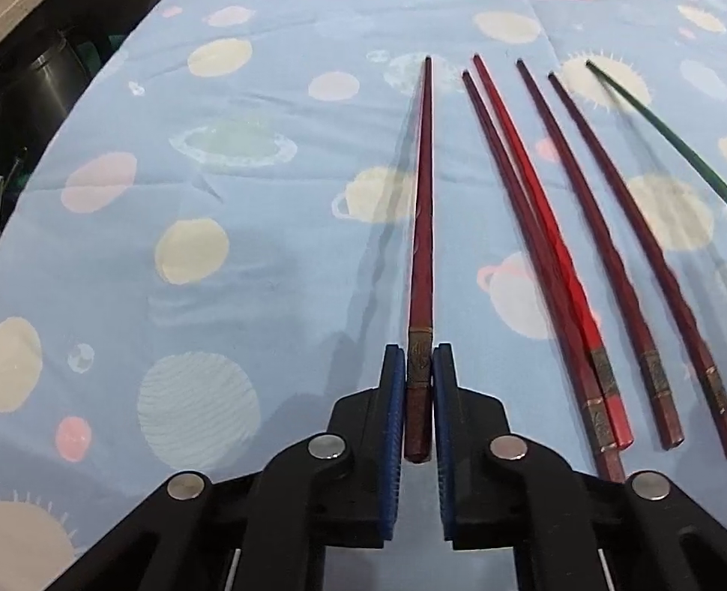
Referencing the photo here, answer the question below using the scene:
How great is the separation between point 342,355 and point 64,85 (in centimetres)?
55.6

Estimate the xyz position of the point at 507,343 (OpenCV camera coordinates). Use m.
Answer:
(0.054, 0.019, 0.168)

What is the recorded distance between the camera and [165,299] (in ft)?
0.595

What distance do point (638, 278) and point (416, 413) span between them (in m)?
0.128

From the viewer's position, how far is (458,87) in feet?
0.797

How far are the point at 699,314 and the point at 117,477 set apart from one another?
0.248 m

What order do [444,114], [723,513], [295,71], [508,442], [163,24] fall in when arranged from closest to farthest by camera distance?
[508,442] → [723,513] → [444,114] → [295,71] → [163,24]

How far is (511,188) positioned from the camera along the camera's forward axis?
20.2 centimetres

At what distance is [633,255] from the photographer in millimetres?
183

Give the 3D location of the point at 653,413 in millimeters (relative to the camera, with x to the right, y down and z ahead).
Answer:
(109, 49, 147)

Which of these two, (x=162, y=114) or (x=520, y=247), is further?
(x=162, y=114)

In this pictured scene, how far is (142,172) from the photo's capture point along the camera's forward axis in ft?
0.714

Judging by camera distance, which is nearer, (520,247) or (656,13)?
(520,247)

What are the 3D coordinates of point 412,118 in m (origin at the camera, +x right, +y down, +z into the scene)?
(0.025, -0.093, 0.229)

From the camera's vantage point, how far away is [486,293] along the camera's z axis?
0.178 m

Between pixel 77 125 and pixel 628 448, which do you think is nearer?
pixel 628 448

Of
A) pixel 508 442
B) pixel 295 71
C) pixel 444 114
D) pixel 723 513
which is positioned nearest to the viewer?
pixel 508 442

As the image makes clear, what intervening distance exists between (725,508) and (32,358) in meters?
0.294

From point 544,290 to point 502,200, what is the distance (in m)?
0.049

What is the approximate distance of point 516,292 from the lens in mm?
177

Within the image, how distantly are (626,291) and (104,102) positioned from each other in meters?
0.321

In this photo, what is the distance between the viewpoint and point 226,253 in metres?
0.192

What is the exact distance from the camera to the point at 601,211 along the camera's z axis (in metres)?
0.195
